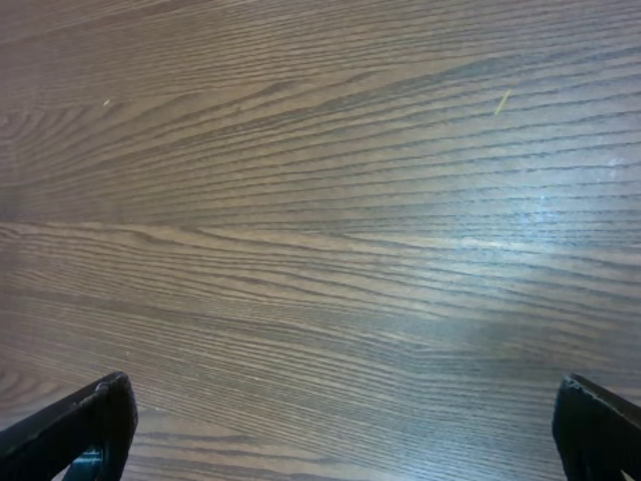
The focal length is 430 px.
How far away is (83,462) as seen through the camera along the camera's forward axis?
8.4 cm

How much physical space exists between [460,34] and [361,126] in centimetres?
9.0

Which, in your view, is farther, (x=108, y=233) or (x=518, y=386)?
(x=108, y=233)

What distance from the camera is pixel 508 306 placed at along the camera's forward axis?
0.870 feet

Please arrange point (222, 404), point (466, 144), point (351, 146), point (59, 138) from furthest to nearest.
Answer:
point (59, 138) > point (222, 404) > point (351, 146) > point (466, 144)

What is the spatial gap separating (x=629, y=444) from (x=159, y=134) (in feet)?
1.350

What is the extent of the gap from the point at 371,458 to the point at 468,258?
0.506ft

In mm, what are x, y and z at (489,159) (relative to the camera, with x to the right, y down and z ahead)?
(109, -52, 274)

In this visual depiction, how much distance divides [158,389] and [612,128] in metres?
0.399

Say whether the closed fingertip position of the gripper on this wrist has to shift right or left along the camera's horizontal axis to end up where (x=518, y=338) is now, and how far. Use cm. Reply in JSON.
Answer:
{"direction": "right", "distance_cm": 11.8}

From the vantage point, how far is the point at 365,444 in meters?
0.302

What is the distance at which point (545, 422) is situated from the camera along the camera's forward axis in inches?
9.95

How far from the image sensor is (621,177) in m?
0.241

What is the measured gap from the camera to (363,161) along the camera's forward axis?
0.313 m

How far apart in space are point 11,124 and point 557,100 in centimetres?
55.8

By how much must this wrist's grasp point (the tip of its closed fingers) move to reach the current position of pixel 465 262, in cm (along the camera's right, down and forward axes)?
(9.0, -2.0, 18.3)

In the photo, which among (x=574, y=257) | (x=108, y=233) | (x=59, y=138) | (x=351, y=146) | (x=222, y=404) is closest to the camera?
(x=574, y=257)

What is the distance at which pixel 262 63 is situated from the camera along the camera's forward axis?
14.05 inches

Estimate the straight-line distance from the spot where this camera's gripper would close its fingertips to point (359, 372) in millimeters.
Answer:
221

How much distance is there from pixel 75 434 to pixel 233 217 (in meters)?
0.291

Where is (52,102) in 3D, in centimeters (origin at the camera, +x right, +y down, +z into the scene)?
(-28.7, -14.9, 47.6)

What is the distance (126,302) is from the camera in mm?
411

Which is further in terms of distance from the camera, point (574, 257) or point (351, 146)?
point (351, 146)

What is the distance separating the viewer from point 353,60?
32.1 centimetres

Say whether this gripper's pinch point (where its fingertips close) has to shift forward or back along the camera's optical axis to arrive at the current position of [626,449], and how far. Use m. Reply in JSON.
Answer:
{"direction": "back", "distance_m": 0.026}

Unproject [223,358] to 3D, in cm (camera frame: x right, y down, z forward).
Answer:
(-7.9, 9.7, 35.9)
